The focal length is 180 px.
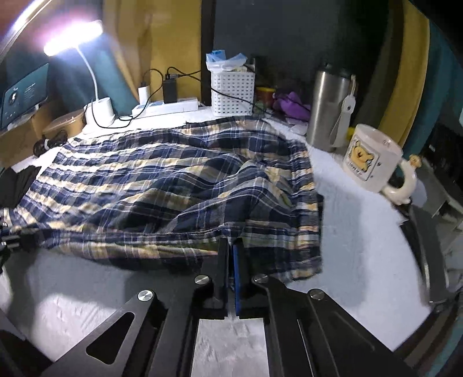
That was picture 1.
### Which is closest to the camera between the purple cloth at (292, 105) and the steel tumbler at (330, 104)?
Going with the steel tumbler.

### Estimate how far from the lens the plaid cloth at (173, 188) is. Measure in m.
Depth: 0.161 meters.

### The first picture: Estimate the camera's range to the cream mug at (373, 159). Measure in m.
Roughly 0.201 meters from the viewpoint.

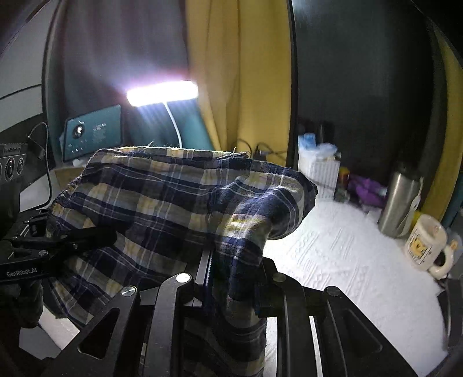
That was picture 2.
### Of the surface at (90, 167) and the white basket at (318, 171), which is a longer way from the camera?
The white basket at (318, 171) is further away.

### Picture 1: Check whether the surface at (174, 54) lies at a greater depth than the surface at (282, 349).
Yes.

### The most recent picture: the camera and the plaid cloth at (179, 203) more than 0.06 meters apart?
Yes.

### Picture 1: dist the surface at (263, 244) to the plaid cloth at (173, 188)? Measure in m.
Looks like 0.095 meters.

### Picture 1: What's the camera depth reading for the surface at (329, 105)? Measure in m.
It's about 0.243 meters away.

